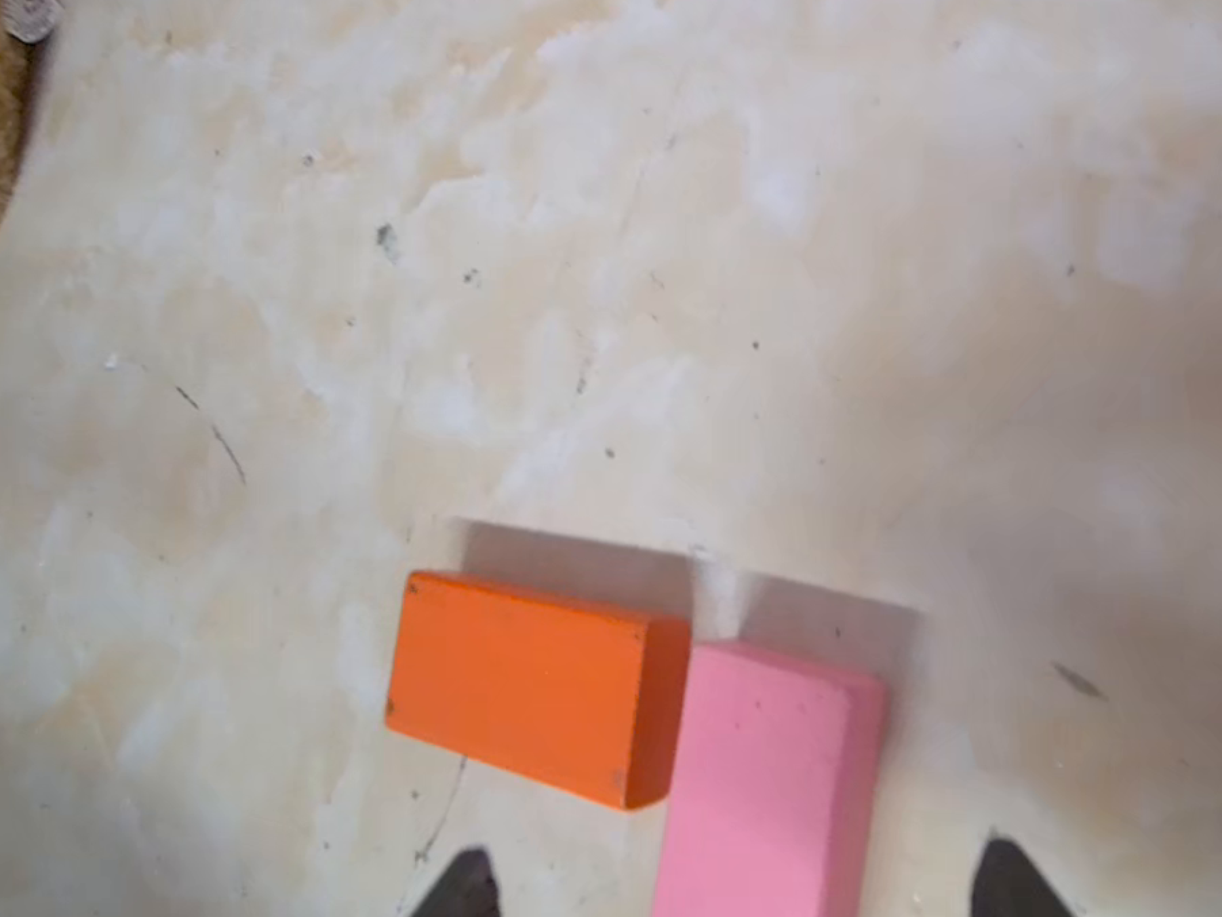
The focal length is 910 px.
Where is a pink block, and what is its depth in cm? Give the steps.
Position in the image: (773, 772)
Edge pixels: (658, 877), (855, 908)
Apparent span = √((855 − 658)² + (908 − 877)²) = 199 px
Actual span ≈ 3.0 cm
Distance from the camera = focal length × actual span ÷ apparent span = 910 × 3.0 ÷ 199 = 13.7 cm
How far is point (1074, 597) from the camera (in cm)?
13.4
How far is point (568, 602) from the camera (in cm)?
16.4
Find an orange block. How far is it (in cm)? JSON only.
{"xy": [539, 683], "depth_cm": 16.1}
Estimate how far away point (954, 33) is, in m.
0.158
